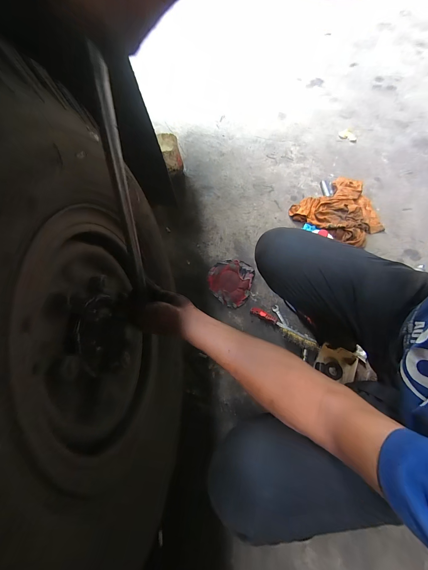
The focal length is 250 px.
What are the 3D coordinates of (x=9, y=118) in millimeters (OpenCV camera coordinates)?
(-177, -147, 227)

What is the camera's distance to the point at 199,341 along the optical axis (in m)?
0.378

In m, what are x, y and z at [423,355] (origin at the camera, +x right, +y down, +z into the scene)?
(0.248, 0.083, 0.272)

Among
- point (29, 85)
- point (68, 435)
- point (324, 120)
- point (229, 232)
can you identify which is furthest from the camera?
point (324, 120)

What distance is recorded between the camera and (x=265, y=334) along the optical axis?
80.2 centimetres

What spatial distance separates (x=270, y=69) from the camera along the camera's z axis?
52.05 inches

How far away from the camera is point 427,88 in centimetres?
125.1

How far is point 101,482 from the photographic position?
0.343 metres

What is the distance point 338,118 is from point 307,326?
3.723ft

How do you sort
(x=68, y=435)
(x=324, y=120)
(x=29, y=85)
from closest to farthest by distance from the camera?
(x=29, y=85) → (x=68, y=435) → (x=324, y=120)

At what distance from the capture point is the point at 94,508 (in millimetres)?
307

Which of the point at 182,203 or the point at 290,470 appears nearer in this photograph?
the point at 290,470

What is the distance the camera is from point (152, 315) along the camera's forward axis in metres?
0.421

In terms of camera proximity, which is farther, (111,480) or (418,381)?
(111,480)

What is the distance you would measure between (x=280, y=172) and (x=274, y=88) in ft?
2.341

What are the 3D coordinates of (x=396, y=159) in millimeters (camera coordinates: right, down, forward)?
(841, -573, 1050)

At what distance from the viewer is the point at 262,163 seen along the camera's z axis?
1138 millimetres

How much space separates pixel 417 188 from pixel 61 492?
1.395m

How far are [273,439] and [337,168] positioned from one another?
1.152 meters

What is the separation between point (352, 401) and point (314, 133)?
1.325 metres

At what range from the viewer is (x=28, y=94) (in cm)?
26.7

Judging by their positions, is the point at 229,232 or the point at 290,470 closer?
the point at 290,470

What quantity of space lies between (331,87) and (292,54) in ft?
0.893
